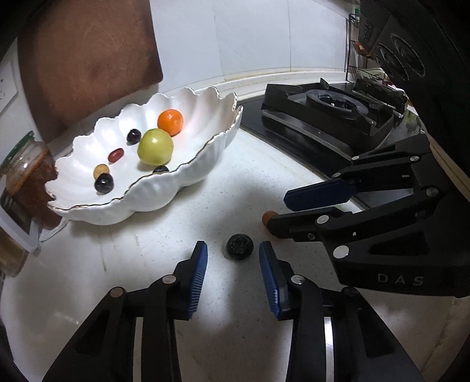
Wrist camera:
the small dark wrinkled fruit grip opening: 0.022 m
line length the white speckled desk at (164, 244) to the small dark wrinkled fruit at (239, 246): 0.072 m
